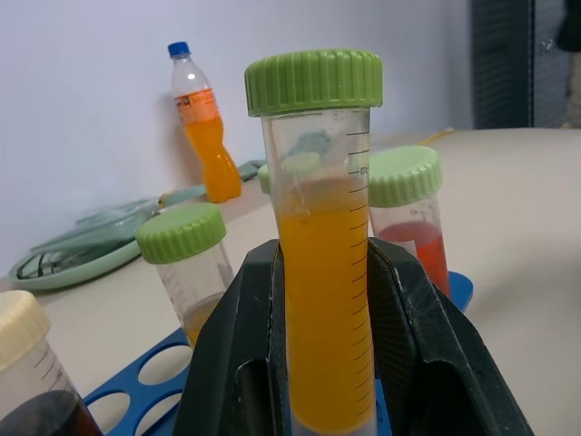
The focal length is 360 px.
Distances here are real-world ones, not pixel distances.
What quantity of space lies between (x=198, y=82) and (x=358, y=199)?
1.758 feet

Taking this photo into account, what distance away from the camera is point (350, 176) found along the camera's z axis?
3.34 inches

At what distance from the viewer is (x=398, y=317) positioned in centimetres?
6.7

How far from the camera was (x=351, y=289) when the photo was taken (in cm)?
9.1

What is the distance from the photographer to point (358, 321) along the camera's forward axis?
9.4 centimetres

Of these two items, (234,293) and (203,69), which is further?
(203,69)

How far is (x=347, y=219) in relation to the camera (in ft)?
0.282

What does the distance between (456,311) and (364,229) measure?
31 millimetres

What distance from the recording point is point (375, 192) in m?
0.139

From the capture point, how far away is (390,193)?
13.7 centimetres

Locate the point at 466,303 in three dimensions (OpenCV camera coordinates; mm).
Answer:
(83, 40, 168)

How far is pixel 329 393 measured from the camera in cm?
10.1

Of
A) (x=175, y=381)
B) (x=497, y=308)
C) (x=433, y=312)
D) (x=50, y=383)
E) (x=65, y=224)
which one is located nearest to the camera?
(x=433, y=312)

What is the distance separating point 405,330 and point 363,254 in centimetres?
3.0

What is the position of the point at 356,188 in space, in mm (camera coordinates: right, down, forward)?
(16, -7, 86)

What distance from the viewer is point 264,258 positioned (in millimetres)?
86

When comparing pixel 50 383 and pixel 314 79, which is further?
pixel 50 383

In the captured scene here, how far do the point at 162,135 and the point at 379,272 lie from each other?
60.1 cm

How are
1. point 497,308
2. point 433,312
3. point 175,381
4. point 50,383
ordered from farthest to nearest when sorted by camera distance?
1. point 497,308
2. point 175,381
3. point 50,383
4. point 433,312

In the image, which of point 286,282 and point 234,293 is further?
point 286,282

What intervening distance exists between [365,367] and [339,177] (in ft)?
0.181

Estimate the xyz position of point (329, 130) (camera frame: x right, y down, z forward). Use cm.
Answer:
(0.9, -2.0, 8.0)

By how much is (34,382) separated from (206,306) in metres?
0.062
